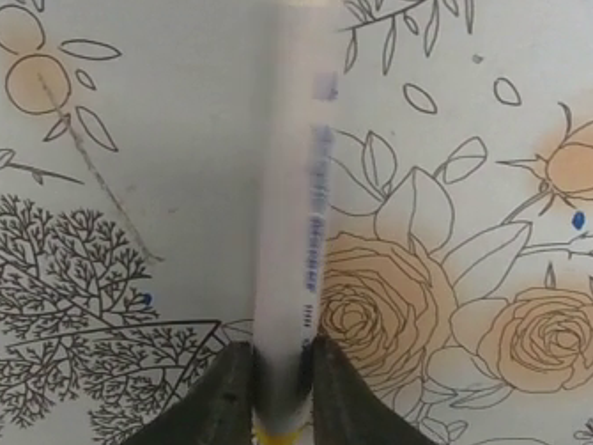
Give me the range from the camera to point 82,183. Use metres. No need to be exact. 0.14 metres
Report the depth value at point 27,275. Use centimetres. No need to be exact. 15 centimetres
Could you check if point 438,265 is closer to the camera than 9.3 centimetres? No
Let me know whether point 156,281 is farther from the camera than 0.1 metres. Yes
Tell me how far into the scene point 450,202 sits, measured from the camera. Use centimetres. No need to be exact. 14 centimetres
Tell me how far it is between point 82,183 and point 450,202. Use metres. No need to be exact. 0.07 metres
